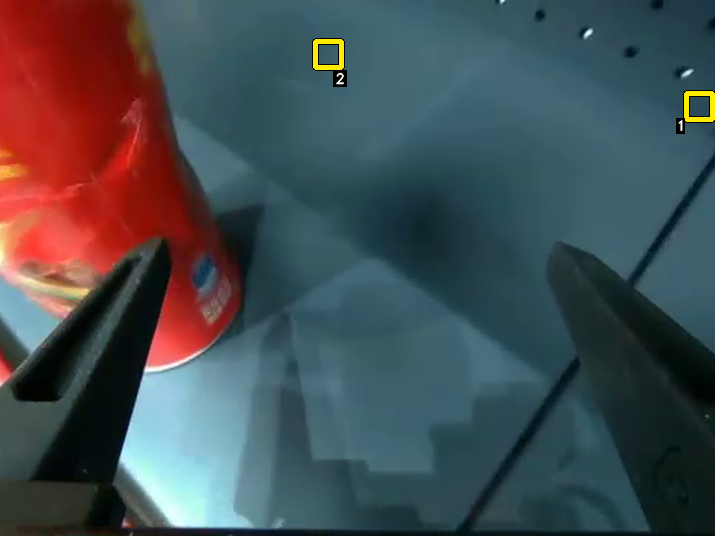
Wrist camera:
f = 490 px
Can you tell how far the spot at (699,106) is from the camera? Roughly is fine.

Roughly 250 mm from the viewpoint.

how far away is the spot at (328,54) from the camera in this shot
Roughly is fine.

That's 303 mm.

